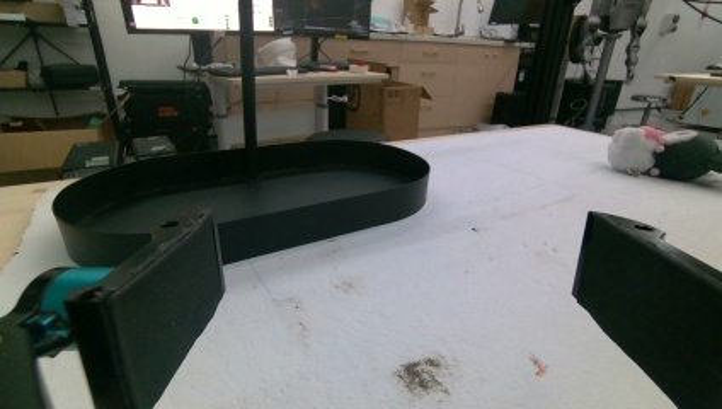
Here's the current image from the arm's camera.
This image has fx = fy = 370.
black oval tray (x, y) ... (246, 200)
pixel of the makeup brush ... Not in the image.
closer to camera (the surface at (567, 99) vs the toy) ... toy
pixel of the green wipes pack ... Not in the image.
